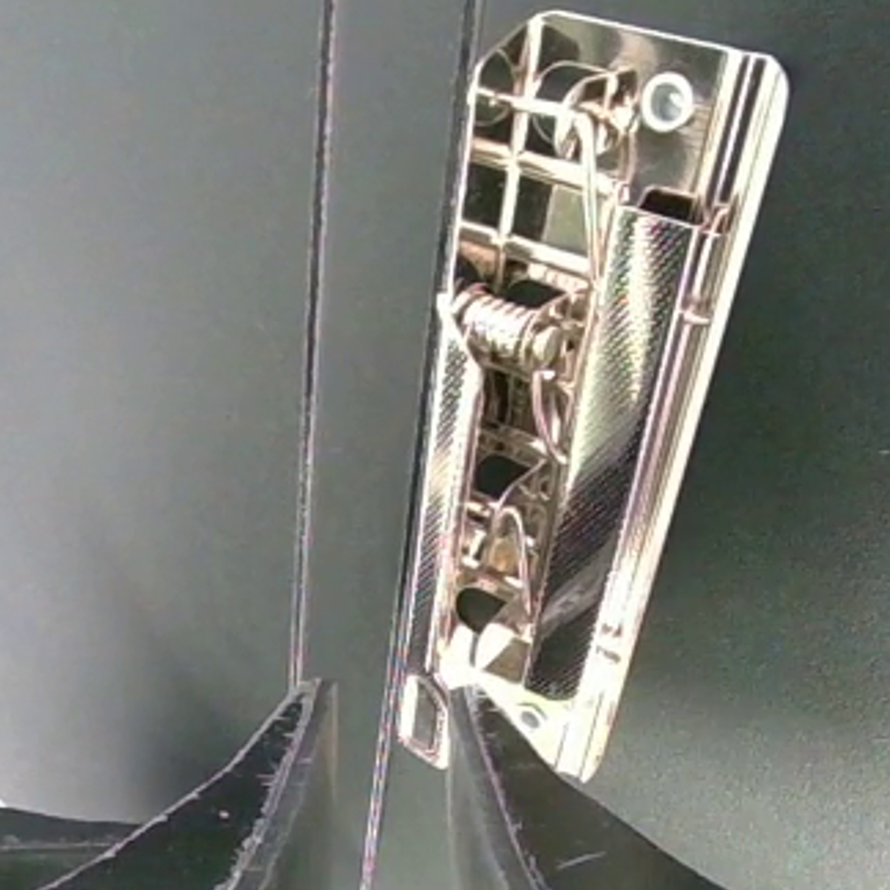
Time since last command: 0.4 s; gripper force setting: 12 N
Operator: How far must the jaws travel forward to reach the level of the metal clip at <594, 377>, in m? A rough figure will do.
Robot: 0.02 meters
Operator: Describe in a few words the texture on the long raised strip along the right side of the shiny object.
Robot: Fine ridged, grid-like texture
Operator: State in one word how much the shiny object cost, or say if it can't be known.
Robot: Unknown
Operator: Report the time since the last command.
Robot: The time since the last command is 0.4 s.
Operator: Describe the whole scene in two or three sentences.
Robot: A shiny, silvery mechanism with a coiled spring and textured strips lies at a slant on a dark grey-green surface. Two dark, pointed gripper fingers reach in from the bottom of the view, one of them overlapping the mechanism's lower end. Two long, thin dark lines run down the surface to the left of the mechanism.
